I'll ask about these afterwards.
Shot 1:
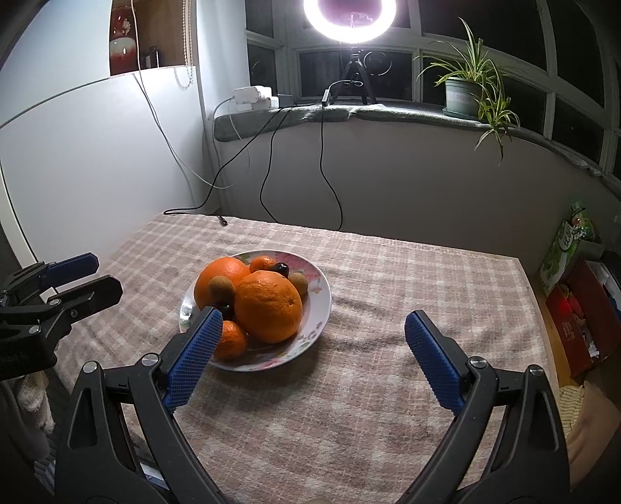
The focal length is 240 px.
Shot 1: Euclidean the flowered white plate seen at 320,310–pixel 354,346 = 5.4 cm.
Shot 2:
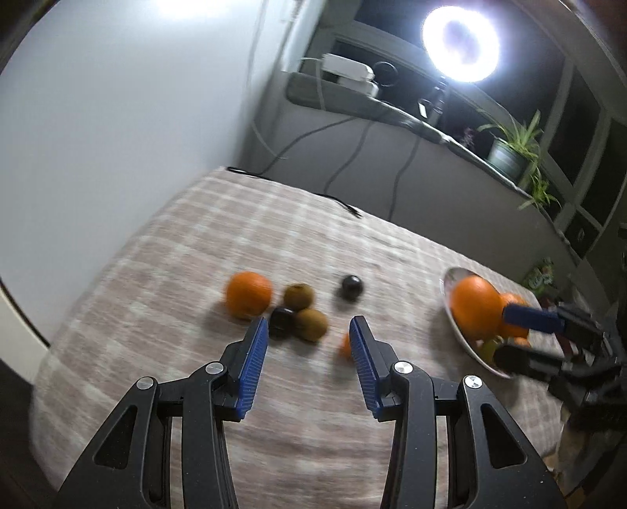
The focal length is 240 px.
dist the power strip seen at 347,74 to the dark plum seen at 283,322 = 57.5 cm.
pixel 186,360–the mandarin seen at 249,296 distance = 6.6 cm.
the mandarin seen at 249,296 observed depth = 16.8 cm.
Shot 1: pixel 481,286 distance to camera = 28.1 cm.
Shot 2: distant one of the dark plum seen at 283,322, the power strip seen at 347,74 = The power strip.
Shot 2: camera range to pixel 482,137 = 98.5 cm.
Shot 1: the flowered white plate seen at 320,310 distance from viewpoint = 24.6 cm.
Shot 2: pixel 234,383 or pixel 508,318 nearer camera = Pixel 234,383.
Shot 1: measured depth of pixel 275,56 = 100.8 cm.
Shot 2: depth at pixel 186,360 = 13.8 cm.
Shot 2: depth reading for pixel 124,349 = 12.3 cm.
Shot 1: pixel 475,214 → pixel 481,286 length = 37.0 cm.
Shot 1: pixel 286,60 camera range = 103.7 cm.
